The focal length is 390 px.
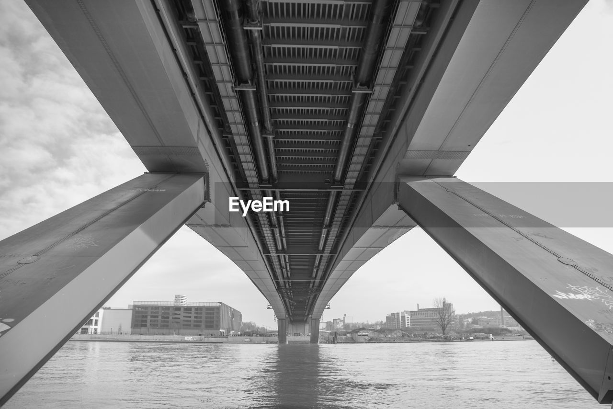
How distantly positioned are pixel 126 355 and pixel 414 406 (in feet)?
78.2

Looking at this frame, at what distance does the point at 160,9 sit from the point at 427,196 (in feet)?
25.8

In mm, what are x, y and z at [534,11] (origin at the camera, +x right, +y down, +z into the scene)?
(4075, -3442, 7004)

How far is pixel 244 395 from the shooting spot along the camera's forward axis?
914cm

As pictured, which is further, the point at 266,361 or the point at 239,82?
the point at 266,361

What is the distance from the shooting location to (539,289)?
6793 millimetres

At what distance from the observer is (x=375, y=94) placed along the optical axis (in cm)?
1070

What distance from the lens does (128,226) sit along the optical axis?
28.4 feet

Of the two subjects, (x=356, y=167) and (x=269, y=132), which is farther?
(x=356, y=167)

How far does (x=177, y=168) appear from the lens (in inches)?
480

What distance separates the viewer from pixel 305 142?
14430mm

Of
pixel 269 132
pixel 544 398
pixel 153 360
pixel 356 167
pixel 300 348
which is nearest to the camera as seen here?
pixel 544 398

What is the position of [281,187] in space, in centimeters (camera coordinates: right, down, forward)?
(-106, -73, 1688)

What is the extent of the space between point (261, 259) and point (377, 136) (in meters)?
16.9

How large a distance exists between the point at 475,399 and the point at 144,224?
840 cm

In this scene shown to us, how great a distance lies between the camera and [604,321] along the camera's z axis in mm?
5957

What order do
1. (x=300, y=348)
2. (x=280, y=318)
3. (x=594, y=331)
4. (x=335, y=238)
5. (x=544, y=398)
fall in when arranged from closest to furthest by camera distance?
(x=594, y=331)
(x=544, y=398)
(x=335, y=238)
(x=300, y=348)
(x=280, y=318)

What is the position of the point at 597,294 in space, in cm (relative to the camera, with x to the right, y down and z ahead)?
(495, 153, 668)

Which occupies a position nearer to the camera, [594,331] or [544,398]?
[594,331]

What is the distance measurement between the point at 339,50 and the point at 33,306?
27.3 ft

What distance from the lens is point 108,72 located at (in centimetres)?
865

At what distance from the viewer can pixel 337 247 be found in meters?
27.6

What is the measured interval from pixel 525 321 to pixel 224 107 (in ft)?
29.4
